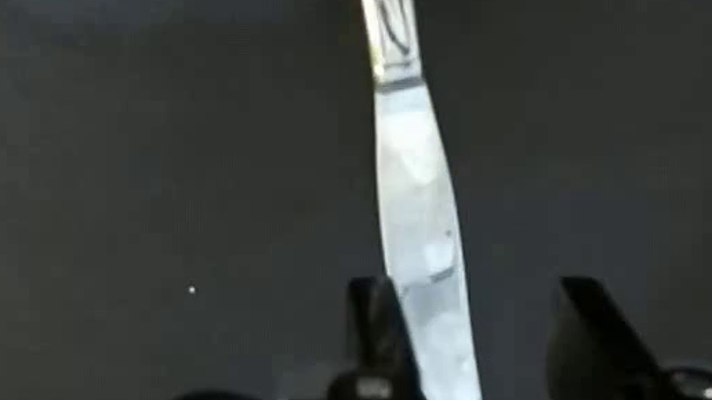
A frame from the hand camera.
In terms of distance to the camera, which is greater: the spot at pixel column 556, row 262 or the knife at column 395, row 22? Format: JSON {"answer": "spot at pixel column 556, row 262"}
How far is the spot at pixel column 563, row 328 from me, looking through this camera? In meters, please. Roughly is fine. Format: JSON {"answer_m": 0.17}
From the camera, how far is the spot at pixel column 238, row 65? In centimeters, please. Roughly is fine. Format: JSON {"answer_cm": 21}
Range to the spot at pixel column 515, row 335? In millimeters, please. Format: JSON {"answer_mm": 257}
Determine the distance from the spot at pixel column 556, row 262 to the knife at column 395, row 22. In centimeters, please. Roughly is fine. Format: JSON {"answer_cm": 8}
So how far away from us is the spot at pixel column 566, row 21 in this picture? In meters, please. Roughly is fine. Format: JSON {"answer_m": 0.21}
